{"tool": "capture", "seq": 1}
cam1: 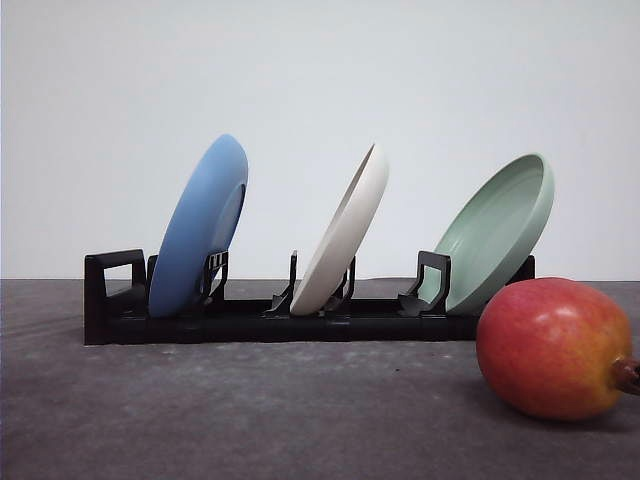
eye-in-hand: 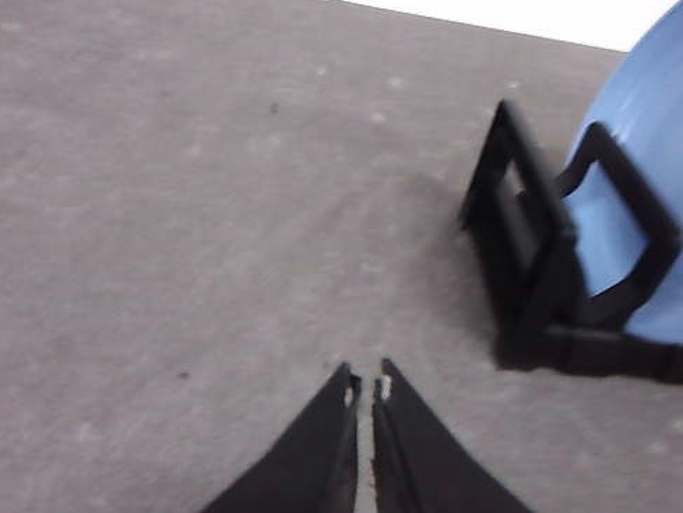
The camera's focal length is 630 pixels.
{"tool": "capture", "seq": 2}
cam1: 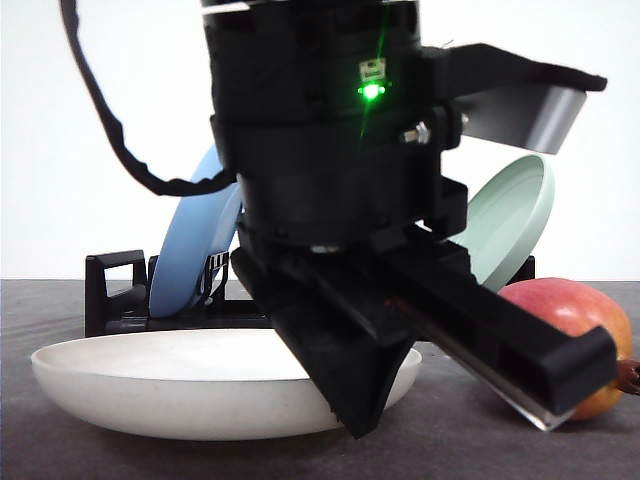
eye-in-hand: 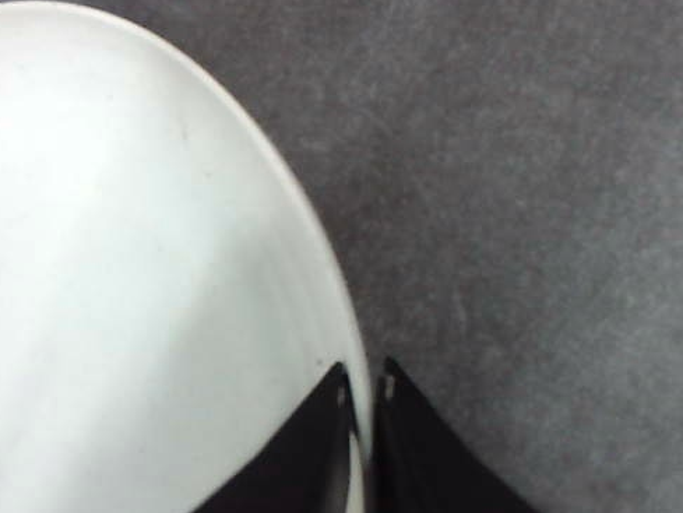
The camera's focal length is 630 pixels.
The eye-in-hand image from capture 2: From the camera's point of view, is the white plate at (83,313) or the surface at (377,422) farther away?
The white plate at (83,313)
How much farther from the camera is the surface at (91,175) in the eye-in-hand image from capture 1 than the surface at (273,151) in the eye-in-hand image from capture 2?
0.219 m
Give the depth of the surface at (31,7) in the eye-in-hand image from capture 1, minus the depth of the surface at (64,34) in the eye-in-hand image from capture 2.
0.374 m
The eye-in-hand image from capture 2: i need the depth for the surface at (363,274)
~0.148 m
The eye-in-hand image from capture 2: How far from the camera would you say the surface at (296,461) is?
~0.090 m
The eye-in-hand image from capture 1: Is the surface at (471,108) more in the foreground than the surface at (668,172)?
No
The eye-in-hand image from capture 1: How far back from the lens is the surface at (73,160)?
~0.366 m
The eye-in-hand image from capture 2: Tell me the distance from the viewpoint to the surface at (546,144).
~0.133 m
